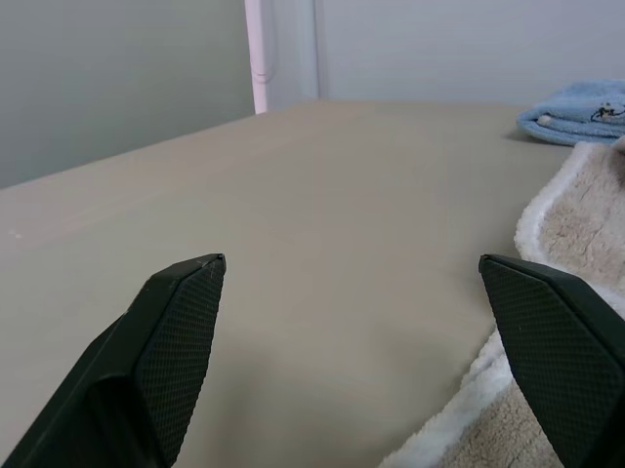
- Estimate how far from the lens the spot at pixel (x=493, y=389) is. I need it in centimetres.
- 13 centimetres
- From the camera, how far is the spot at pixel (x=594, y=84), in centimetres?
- 42 centimetres
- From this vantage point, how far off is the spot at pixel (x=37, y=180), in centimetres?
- 45 centimetres
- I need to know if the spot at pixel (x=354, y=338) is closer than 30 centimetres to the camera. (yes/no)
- yes
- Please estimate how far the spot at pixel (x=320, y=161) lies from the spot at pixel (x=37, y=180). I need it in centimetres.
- 34 centimetres
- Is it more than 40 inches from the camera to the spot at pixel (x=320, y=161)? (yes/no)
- no
